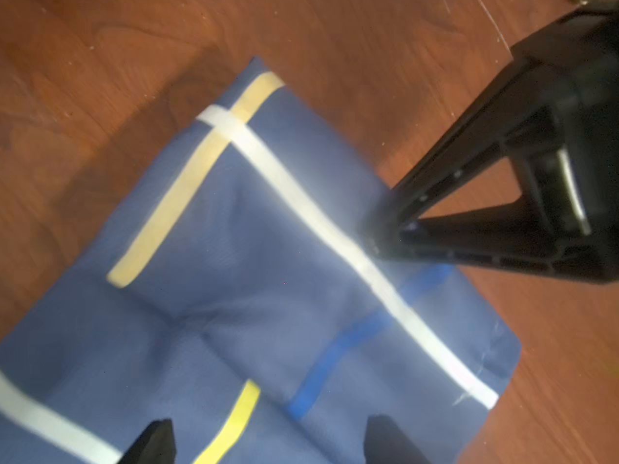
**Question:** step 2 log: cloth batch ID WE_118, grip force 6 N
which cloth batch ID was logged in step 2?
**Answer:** The cloth batch ID logged in step 2 was WE_118.

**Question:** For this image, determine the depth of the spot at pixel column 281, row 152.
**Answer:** Roughly 0.132 m

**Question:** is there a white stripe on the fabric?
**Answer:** Yes, there is

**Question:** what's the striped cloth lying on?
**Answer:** A brown wooden surface

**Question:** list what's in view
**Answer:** Striped blue cloth, wooden surface, black gripper parts

